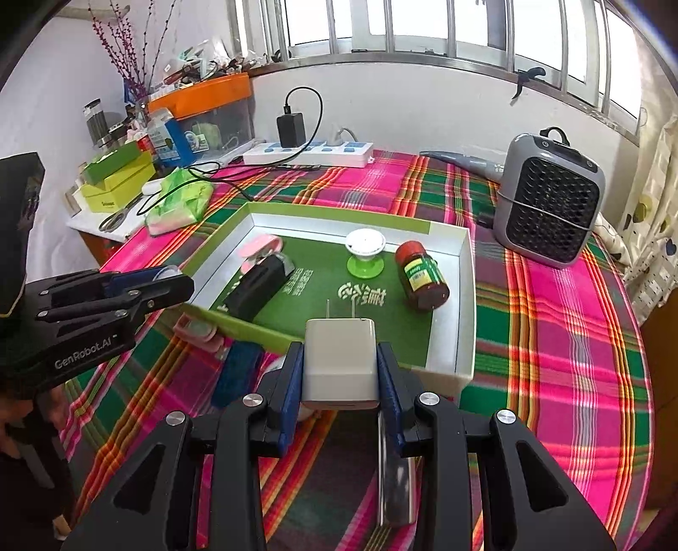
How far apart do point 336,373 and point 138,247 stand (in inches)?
15.11

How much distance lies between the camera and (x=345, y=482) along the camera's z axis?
0.405 feet

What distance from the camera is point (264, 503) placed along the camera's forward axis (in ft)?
0.371

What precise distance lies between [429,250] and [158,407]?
28.6 cm

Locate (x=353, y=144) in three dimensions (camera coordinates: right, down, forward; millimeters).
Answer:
(31, -263, 438)

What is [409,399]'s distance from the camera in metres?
0.077

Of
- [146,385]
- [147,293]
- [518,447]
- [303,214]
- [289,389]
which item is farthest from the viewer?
[303,214]

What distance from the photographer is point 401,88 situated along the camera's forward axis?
0.464m

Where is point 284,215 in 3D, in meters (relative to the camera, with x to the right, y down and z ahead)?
(-0.058, -0.077, 0.278)

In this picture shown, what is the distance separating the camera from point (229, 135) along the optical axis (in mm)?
574

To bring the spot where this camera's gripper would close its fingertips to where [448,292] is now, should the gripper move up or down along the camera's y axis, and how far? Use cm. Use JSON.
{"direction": "up", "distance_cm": 3.0}

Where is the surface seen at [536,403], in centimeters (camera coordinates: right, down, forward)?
(14.7, 8.8, 13.6)

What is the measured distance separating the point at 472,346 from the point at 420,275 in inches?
2.66

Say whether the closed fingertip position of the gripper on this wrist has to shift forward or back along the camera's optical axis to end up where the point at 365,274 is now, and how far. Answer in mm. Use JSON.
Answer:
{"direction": "forward", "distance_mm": 100}

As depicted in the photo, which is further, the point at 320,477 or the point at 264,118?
the point at 264,118

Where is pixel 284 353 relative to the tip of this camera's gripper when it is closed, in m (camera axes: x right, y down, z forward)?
(-0.038, 0.011, 0.046)

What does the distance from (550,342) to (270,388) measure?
22.5 centimetres

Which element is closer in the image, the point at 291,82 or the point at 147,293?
the point at 147,293

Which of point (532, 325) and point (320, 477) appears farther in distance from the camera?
point (532, 325)

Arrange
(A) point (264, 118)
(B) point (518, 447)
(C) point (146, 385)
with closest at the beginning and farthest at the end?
(B) point (518, 447) → (C) point (146, 385) → (A) point (264, 118)

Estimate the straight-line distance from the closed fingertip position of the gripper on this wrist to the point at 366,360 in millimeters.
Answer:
24

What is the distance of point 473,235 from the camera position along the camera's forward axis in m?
0.266

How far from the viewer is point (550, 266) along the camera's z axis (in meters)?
0.228

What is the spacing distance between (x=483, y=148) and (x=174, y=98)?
76.6cm

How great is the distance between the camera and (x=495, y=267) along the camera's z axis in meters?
0.233

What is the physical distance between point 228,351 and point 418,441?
6.15 inches

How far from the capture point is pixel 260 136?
0.677 meters
